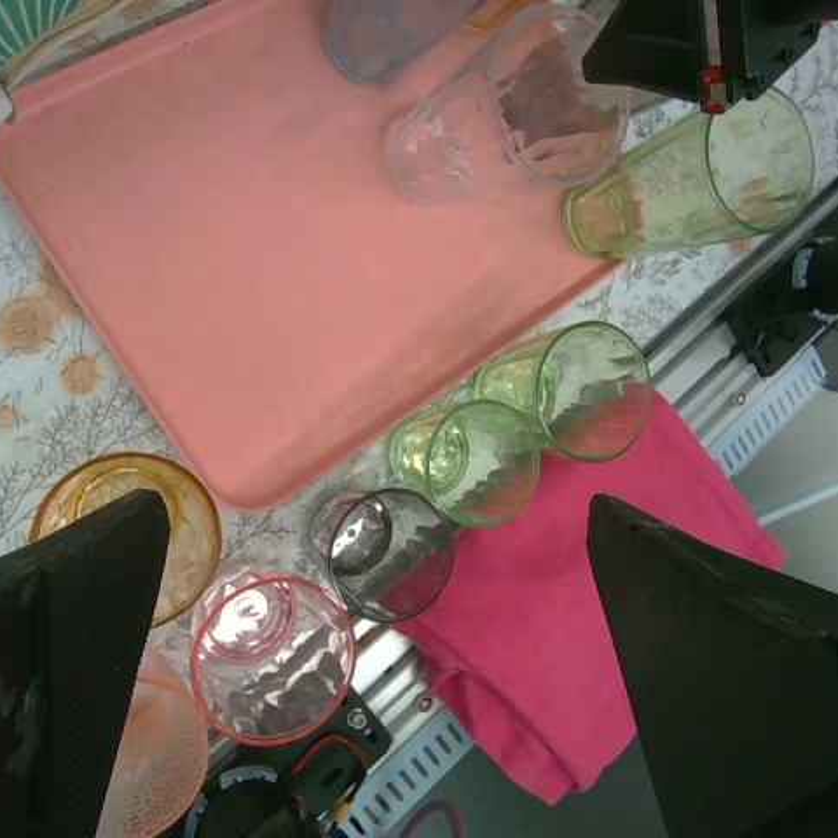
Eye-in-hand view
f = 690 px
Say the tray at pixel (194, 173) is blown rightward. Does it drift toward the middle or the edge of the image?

the middle

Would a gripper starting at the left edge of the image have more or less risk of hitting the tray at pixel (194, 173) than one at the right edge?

more

